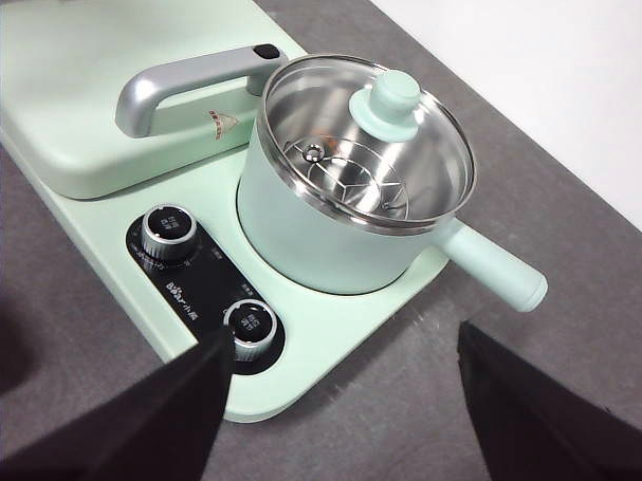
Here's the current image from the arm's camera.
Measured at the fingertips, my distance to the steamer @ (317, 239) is 18.0 centimetres.
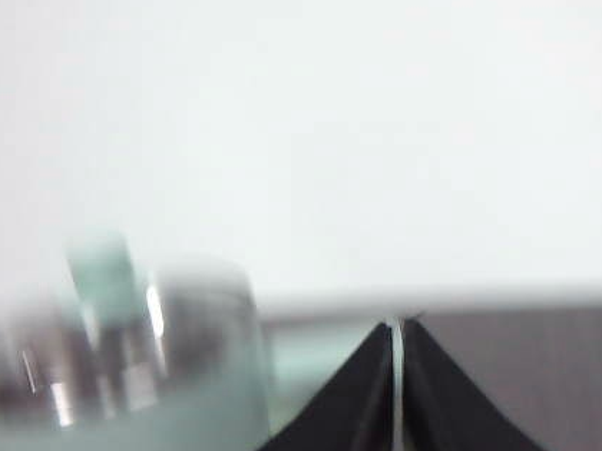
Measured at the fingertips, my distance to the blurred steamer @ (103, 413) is 22.8 centimetres.
